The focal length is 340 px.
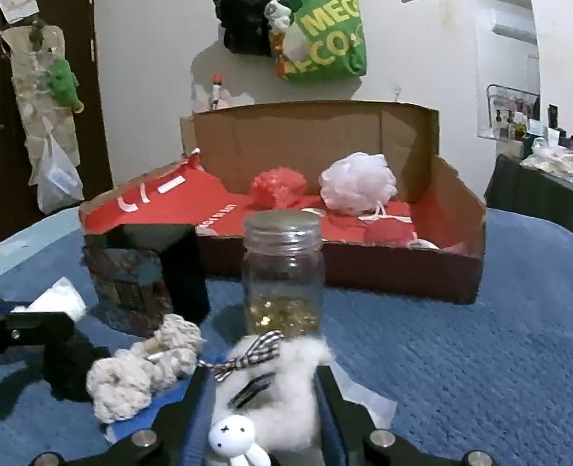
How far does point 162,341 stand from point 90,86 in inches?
67.96

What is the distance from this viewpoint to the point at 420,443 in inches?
4.60

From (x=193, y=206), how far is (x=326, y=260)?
0.259 m

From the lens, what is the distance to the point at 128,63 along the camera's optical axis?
136.9 cm

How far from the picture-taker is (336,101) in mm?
430

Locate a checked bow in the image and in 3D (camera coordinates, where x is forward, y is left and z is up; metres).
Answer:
[249,352], at (0.122, 0.014, -0.045)

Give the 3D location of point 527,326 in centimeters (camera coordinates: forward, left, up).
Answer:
(18.7, -17.4, -5.7)

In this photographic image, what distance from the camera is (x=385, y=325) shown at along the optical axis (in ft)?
0.658

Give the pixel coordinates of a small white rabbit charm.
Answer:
[239,444]

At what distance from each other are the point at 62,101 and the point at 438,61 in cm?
154.4

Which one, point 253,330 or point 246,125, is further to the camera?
point 246,125

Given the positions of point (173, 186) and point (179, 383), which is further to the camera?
point (173, 186)

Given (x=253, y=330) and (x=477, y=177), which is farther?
(x=477, y=177)

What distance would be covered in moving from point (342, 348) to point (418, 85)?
1.247 m

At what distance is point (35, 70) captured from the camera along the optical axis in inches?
39.66

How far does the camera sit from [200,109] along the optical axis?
4.463 feet

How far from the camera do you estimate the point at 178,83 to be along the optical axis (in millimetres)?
1363

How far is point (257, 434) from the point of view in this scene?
9.3cm

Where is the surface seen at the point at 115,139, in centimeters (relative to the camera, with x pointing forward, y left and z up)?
(154.0, 86.7, 51.8)
